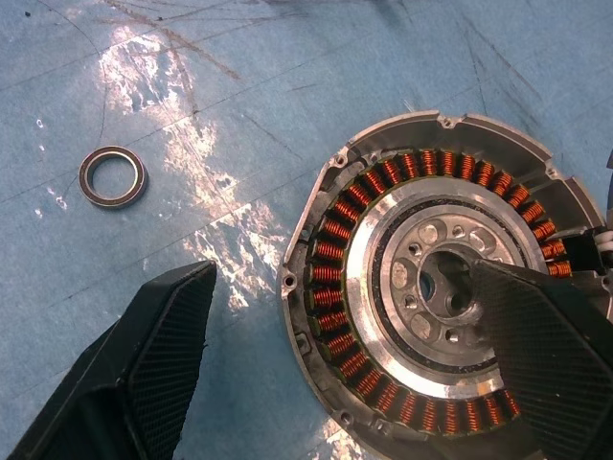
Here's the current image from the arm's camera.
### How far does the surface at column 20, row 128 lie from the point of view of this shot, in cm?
Depth: 11.9 centimeters.

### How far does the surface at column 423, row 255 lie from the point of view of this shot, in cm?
Depth: 10.9 centimeters.

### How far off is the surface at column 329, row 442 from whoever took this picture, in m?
The surface at column 329, row 442 sits about 0.117 meters away.

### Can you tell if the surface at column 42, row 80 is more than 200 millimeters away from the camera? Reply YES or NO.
NO

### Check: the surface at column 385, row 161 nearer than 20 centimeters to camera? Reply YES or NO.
YES

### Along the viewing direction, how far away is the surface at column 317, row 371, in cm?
Maybe 10.7 centimeters.

